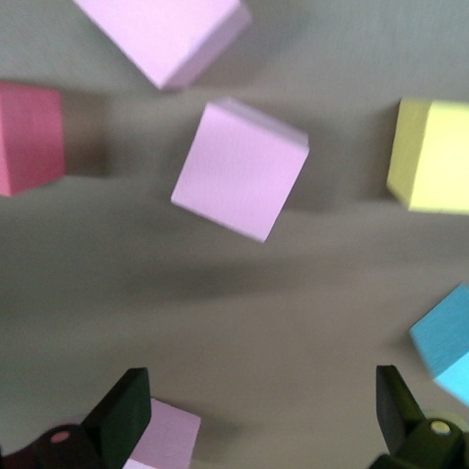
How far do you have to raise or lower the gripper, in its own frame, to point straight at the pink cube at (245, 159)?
9.3 cm up
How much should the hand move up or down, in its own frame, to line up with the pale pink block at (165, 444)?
13.9 cm down
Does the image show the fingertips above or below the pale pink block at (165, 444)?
Above
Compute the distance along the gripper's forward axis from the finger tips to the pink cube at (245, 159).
5.5 cm
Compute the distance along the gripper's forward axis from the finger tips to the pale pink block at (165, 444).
14.6 cm
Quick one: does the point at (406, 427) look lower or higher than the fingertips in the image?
Lower
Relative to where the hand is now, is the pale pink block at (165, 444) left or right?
Left
